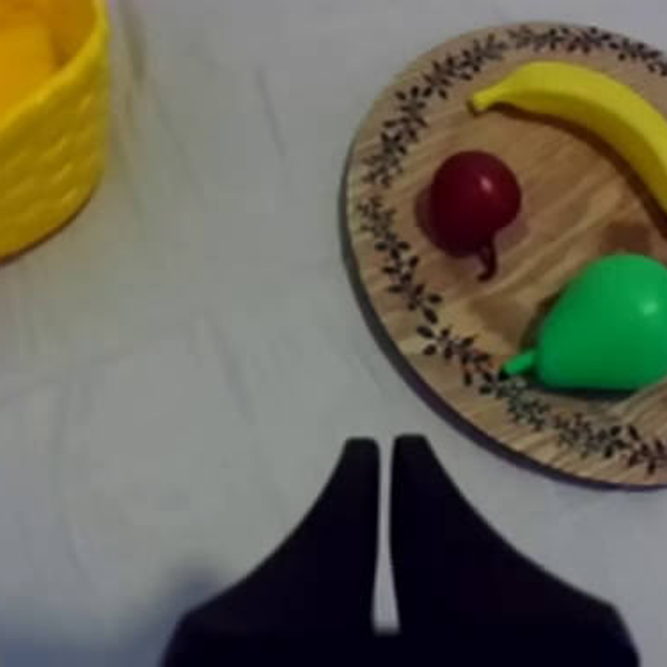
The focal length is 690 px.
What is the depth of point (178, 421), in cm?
34.1
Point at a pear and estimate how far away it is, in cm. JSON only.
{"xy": [614, 323], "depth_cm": 31.6}
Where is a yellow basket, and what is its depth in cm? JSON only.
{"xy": [45, 194], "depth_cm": 33.4}
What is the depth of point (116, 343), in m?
0.356
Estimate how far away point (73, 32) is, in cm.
37.7
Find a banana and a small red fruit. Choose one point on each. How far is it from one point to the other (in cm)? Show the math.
Banana: at (614, 117), depth ≈ 39.7 cm
Small red fruit: at (474, 194), depth ≈ 35.2 cm
Offset in the image plane ≈ 11.7 cm
Depth offset = 39.7 - 35.2 = 4.5 cm
Straight-line distance = √(offset in the image plane² + depth offset²) = √(11.7² + 4.5²) = 12.5 cm
